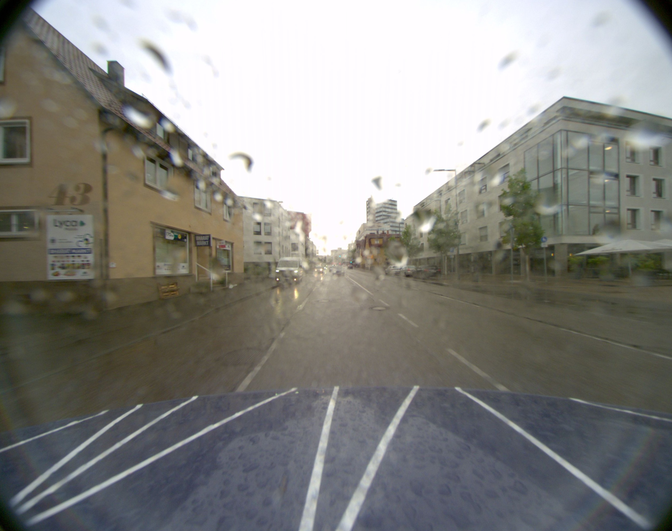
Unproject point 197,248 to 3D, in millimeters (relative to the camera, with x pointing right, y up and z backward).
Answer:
(-7974, 1112, -13417)

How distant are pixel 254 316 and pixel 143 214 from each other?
22.3 feet

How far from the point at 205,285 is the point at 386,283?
1391 cm

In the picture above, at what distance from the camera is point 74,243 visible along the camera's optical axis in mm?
8014

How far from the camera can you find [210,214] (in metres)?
15.5

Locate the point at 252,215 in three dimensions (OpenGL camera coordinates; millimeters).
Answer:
(-12027, 7438, -33451)

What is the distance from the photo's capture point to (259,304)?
1079 centimetres

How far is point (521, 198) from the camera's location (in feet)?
56.1

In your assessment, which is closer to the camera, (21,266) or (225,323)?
(225,323)

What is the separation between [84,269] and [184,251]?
5219 mm

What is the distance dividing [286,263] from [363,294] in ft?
36.8

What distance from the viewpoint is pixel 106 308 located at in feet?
26.9

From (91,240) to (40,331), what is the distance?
3149 mm

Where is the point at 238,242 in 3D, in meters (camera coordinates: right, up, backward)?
(-8.35, 2.20, -19.88)

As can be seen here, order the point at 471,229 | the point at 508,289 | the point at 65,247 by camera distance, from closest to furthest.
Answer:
the point at 65,247
the point at 508,289
the point at 471,229

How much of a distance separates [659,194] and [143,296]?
137ft

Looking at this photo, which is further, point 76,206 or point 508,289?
point 508,289

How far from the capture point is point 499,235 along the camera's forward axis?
2673 centimetres

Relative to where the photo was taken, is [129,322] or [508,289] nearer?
[129,322]

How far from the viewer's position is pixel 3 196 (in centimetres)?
801

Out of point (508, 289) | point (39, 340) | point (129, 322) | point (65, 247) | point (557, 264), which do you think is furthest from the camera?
point (557, 264)

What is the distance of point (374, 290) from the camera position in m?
15.5

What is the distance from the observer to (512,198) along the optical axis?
1727cm
